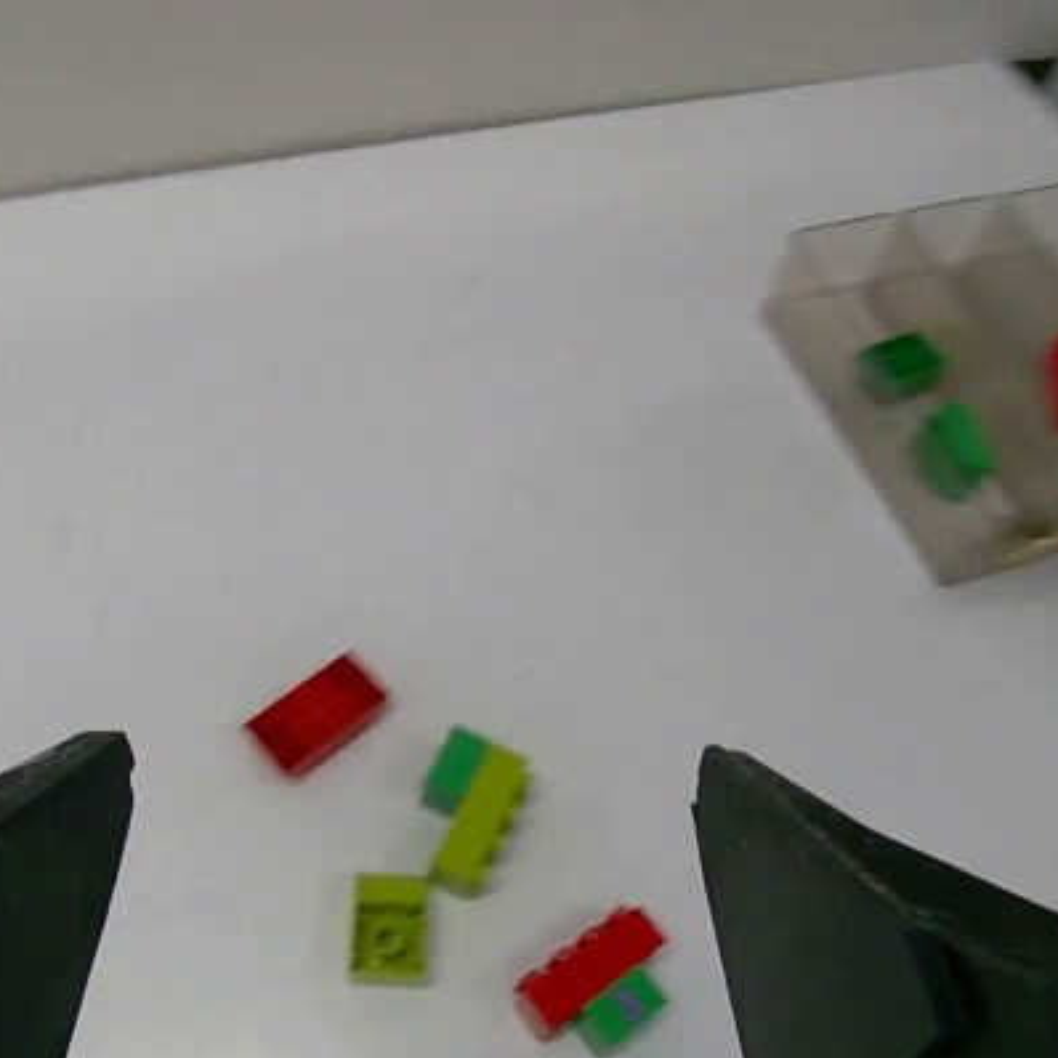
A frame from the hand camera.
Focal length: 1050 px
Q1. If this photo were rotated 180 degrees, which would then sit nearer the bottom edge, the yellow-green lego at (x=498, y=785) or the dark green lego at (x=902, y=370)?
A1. the dark green lego

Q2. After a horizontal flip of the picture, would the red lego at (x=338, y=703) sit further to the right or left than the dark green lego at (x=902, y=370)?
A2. right

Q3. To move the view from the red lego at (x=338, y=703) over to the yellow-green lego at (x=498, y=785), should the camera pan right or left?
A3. right

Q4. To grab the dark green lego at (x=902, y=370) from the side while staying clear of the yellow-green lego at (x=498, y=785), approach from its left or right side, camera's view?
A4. right

